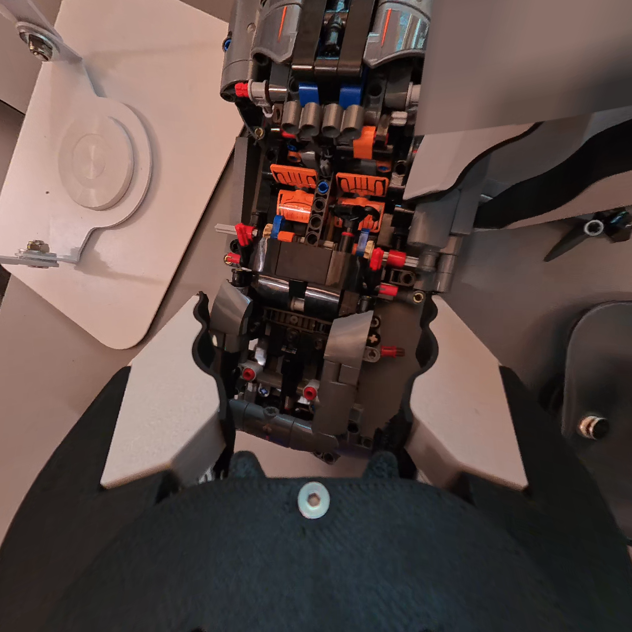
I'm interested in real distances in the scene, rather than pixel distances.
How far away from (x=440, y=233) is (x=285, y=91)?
0.09m

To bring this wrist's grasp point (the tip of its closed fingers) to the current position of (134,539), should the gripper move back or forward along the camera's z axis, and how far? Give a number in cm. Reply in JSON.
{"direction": "back", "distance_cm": 10.7}

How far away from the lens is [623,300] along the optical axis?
0.12m

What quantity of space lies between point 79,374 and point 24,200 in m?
0.14

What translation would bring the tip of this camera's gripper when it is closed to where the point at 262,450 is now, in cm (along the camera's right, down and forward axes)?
(-3.6, 10.5, 2.6)

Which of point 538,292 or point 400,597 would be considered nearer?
point 400,597

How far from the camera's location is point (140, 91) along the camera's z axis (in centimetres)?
17.7

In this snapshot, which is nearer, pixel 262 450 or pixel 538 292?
pixel 538 292

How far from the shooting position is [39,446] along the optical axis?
0.740ft

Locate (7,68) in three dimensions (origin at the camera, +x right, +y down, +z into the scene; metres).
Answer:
(-0.239, -0.192, 0.205)

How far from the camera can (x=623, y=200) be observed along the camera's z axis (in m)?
0.08

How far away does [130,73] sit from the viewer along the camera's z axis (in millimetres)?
177

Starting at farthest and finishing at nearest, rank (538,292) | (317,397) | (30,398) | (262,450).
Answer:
(30,398)
(262,450)
(538,292)
(317,397)

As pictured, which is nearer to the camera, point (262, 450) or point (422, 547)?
point (422, 547)

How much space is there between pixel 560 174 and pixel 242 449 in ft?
0.69

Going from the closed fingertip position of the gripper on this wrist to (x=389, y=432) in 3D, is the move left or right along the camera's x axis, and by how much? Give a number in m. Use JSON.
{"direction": "right", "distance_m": 0.039}

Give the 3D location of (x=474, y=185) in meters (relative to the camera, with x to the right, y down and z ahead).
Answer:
(0.063, -0.052, 0.106)

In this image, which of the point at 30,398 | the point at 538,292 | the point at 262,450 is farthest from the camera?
the point at 30,398

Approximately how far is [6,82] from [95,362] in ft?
0.75

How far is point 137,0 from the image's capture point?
0.17 meters

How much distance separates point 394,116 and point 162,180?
15.5 cm

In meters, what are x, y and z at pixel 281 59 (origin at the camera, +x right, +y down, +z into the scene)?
(-0.012, -0.091, 0.094)

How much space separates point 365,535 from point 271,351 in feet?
0.32

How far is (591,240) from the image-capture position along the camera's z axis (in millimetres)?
130

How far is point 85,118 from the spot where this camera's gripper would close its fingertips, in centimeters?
19.6

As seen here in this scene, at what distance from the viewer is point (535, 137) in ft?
0.43

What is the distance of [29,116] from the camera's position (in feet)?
0.65
